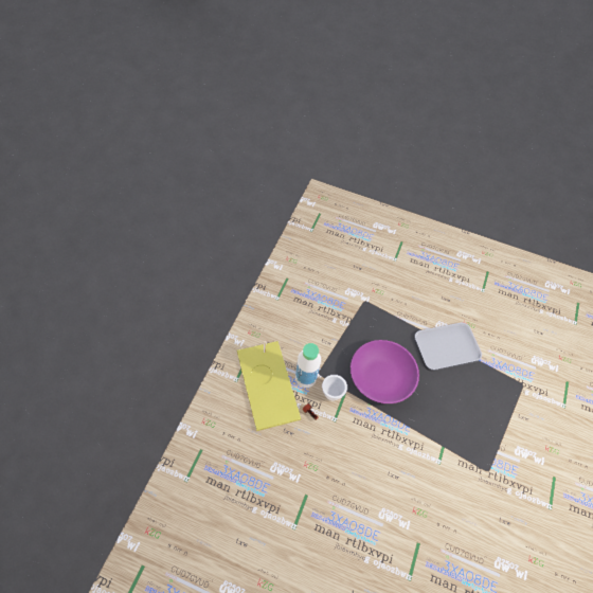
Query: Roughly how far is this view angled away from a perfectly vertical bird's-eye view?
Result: 32 degrees
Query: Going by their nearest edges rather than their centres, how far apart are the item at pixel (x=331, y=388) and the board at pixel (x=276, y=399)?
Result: 2.3 in
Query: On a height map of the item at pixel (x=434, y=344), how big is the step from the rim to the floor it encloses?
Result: 0.4 in
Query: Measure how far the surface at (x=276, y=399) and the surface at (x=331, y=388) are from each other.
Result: 4.5 in
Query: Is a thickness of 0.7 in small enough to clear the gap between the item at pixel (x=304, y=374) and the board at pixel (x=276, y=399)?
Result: No
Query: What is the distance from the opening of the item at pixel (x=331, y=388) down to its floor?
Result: 1.3 in
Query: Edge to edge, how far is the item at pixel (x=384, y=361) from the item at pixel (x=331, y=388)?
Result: 0.7 in
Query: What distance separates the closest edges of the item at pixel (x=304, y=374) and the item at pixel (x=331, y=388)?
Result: 0.7 in
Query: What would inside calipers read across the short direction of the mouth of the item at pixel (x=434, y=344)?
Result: 3.4 in
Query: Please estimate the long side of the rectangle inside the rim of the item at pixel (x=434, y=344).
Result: 4.8 in
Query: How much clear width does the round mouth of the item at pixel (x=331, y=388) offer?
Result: 1.6 in
